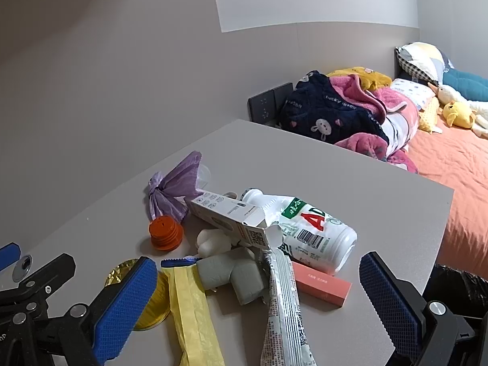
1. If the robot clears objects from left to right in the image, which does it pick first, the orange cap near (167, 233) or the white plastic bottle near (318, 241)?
The orange cap
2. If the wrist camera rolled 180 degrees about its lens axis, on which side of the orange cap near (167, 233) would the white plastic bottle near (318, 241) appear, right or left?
Left
